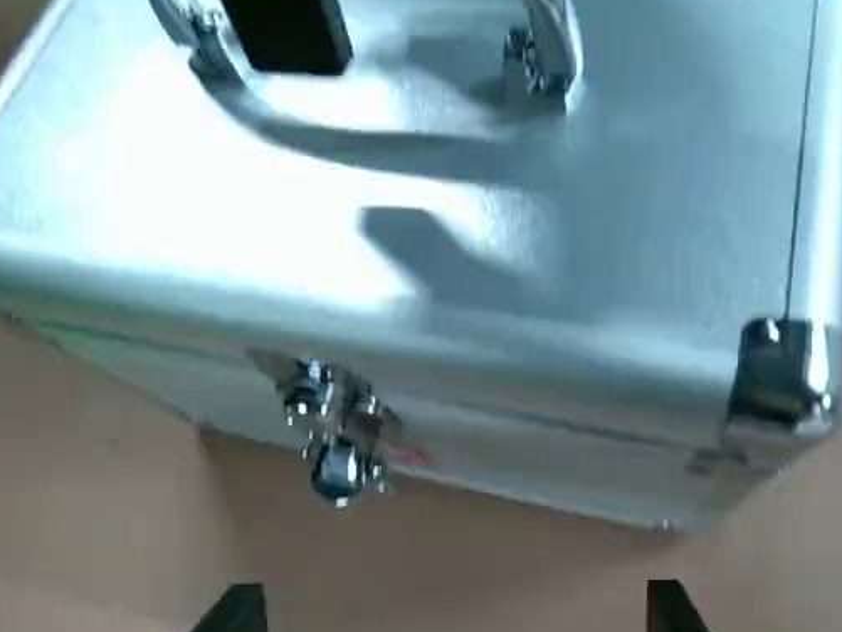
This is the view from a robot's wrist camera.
The along-axis distance from the fingertips to the silver case at (212, 158) works out to 0.027 m.
Aligning the claw with the silver case at (212, 158) in the gripper's own frame takes 0.067 m left and 0.105 m up.
